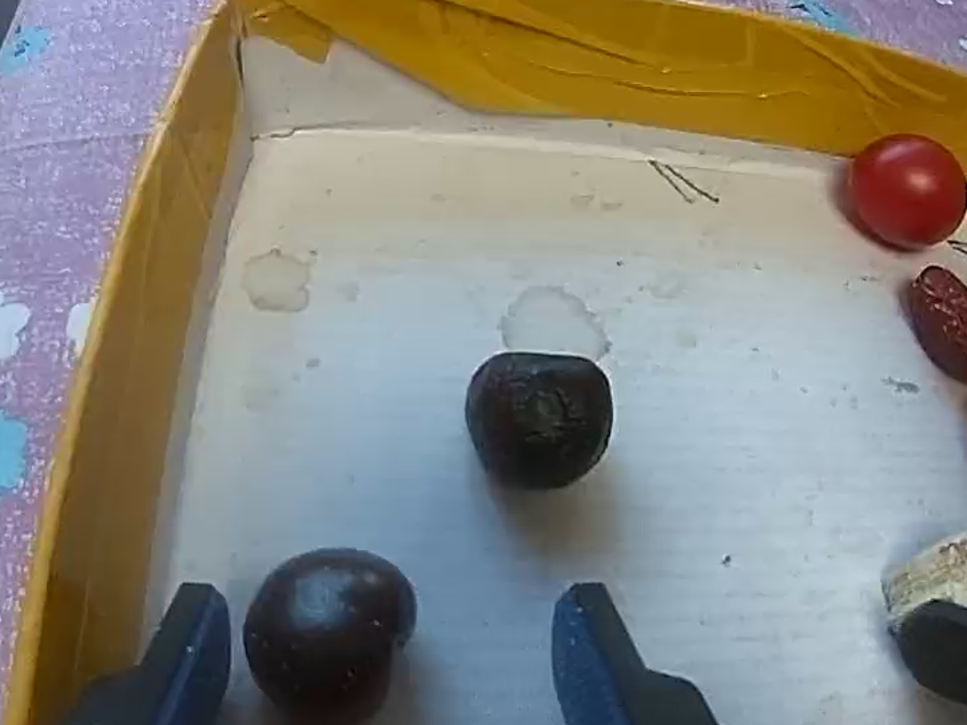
(1) To tow the red fruit at pixel (907, 184) further from the centre of the photo, which side of it should the rope be tied to, right or left?
Solution: right
(2) If a person has spotted the red fruit at pixel (907, 184), is looking rightward in the picture the right advice for finding the dark round fruit at pixel (536, 407)?
Solution: no
